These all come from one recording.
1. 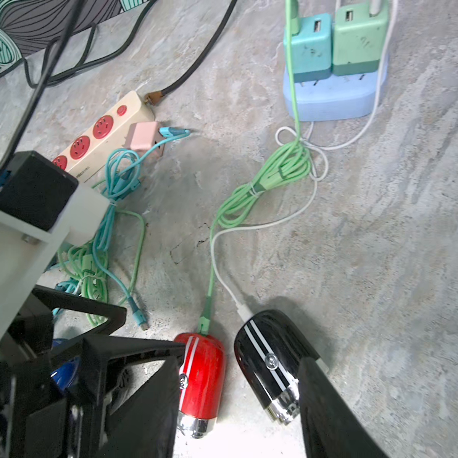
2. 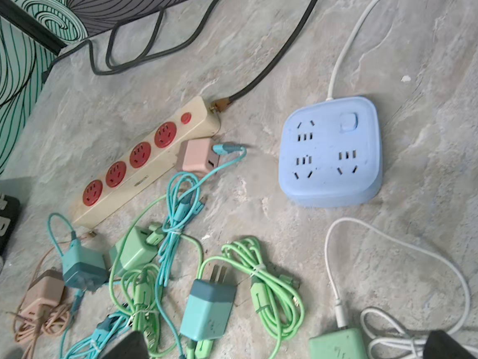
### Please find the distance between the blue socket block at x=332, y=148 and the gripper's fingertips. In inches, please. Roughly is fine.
8 inches

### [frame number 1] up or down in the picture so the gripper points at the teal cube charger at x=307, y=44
up

